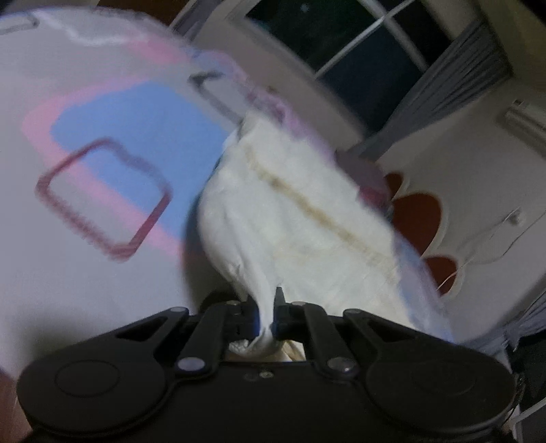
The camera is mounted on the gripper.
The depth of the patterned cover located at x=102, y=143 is 192 mm.
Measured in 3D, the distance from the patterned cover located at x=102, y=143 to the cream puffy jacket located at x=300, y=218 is 267 mm.
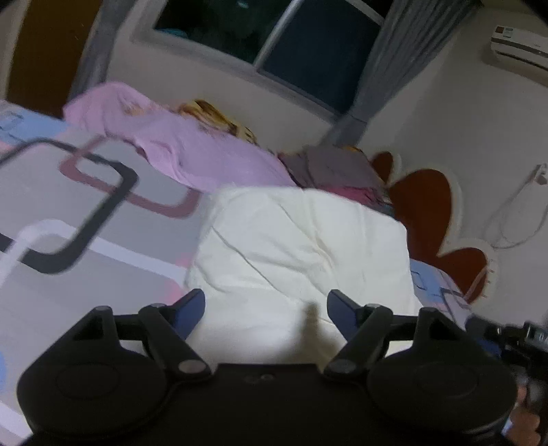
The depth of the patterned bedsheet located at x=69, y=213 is 257 mm.
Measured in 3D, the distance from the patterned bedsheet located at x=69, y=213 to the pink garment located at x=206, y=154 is 412 mm.
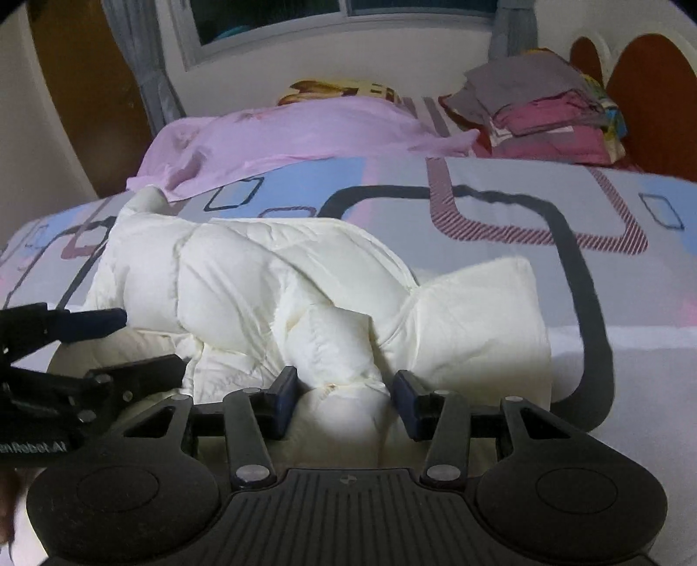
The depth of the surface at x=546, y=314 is 179 mm.
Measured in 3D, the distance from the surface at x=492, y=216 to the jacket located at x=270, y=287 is 198 mm.
